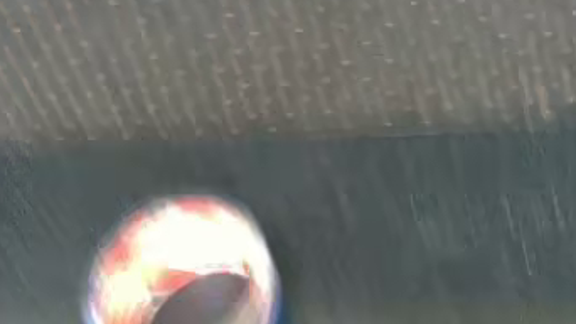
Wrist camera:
the spot at pixel (218, 255) distance to camera - 0.299 m
the spot at pixel (172, 85) depth - 0.375 m
depth reading for the spot at pixel (255, 211) - 0.329 m
relative depth the spot at pixel (27, 78) wrt the spot at pixel (115, 260) - 0.113 m
the spot at pixel (319, 142) depth (from camera) - 0.354 m
